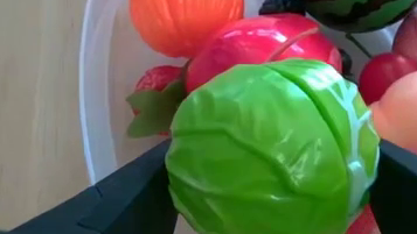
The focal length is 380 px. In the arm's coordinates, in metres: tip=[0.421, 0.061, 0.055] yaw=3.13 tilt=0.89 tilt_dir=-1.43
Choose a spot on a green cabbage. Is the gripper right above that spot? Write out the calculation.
Green cabbage: pixel (271, 161)
Going straight down, the gripper lands at: (275, 153)
Gap right in the picture ≈ 0.002 m
Gap up in the picture ≈ -0.013 m
Picture right, in the arm's axes = (cos(yaw), sin(yaw)) = (cos(3.13), sin(3.13)) = (-1.000, 0.012)
Picture up, in the arm's axes = (-sin(yaw), cos(yaw)) = (-0.012, -1.000)
Move = gap right × picture right + gap up × picture up = 0.002 × (-1.000, 0.012) + (-0.013) × (-0.012, -1.000) = (-0.002, 0.013) m
Goal = tip + move = (0.421, 0.061) + (-0.002, 0.013) = (0.419, 0.074) m
Distance to move = √((-0.002)² + 0.013²) = 0.013 m
Lined up (within 0.02 m)? 0.013 < 0.02, so yes
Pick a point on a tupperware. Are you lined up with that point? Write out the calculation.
Tupperware: pixel (109, 6)
Going straight down, the gripper lands at: (275, 153)
Gap right in the picture ≈ -0.095 m
Gap up in the picture ≈ 0.112 m
Picture right, in the arm's axes = (cos(yaw), sin(yaw)) = (cos(3.13), sin(3.13)) = (-1.000, 0.012)
Picture up, in the arm's axes = (-sin(yaw), cos(yaw)) = (-0.012, -1.000)
Move = gap right × picture right + gap up × picture up = -0.095 × (-1.000, 0.012) + 0.112 × (-0.012, -1.000) = (0.094, -0.113) m
Goal = tip + move = (0.421, 0.061) + (0.094, -0.113) = (0.515, -0.052) m
Distance to move = √(0.094² + (-0.113)²) = 0.147 m
Lined up (within 0.02 m)? 0.147 ≥ 0.02, so no
